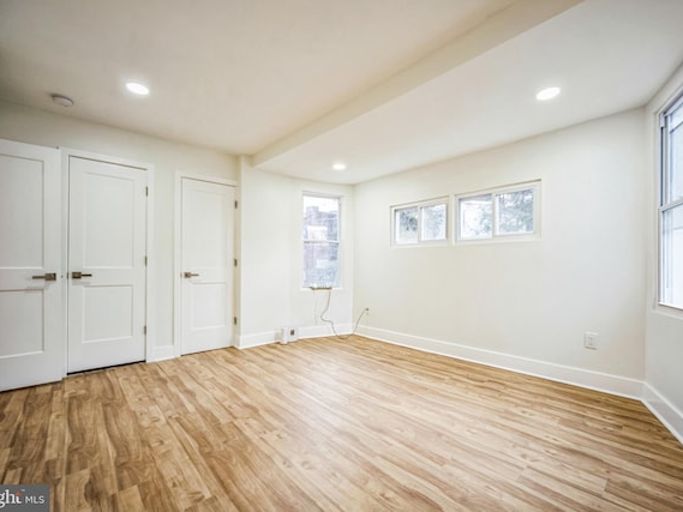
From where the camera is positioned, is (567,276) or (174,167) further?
(174,167)

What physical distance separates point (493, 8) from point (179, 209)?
3.57 m

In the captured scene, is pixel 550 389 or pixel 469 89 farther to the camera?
pixel 550 389

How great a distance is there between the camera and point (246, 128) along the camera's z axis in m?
3.43

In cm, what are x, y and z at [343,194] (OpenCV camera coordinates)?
(5, -99, 515)

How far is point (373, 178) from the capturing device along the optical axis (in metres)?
4.82

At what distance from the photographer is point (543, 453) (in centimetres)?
183

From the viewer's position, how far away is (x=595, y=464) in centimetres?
173

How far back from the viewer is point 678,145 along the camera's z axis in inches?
87.7

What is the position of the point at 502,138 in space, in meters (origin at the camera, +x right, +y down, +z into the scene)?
(1.64, -1.19, 3.18)

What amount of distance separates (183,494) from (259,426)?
0.67 meters

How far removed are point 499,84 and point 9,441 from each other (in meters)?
3.88

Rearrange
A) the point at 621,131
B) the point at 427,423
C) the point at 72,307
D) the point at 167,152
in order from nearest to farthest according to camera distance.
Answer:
1. the point at 427,423
2. the point at 621,131
3. the point at 72,307
4. the point at 167,152

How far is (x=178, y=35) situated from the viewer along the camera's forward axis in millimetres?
2035

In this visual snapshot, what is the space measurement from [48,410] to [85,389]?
43 cm

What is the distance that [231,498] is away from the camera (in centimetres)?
151

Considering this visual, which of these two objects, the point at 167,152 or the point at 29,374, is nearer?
the point at 29,374

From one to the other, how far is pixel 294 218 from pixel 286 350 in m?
1.88

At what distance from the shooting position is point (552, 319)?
9.88ft

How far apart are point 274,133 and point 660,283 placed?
375cm

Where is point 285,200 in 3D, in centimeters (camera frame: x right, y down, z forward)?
(-81, -80, 466)

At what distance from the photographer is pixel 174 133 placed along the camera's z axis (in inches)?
141

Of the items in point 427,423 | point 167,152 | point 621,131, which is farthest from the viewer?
point 167,152
